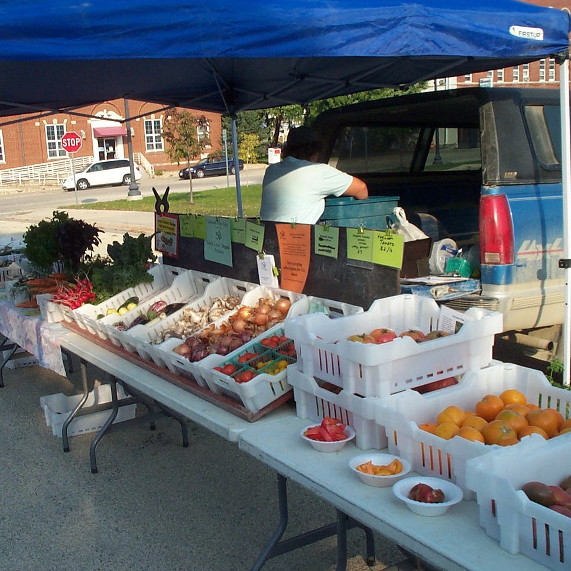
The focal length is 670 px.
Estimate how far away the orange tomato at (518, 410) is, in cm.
237.3
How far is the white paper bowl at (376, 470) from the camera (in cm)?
227.5
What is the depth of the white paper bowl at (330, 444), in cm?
246.3
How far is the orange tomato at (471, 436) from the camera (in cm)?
216.8
